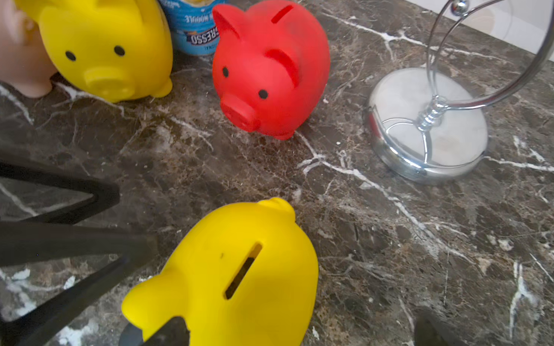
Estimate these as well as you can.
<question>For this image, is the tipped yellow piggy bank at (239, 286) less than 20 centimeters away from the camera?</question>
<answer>Yes.</answer>
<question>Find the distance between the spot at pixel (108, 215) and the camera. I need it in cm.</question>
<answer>25 centimeters.</answer>
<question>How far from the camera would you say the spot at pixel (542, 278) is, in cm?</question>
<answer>22 centimeters.</answer>
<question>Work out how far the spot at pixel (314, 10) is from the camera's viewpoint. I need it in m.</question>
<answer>0.38 meters.</answer>
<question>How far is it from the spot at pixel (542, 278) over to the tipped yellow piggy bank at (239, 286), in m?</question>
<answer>0.30 meters.</answer>
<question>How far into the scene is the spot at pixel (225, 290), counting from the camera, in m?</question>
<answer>0.14 meters.</answer>
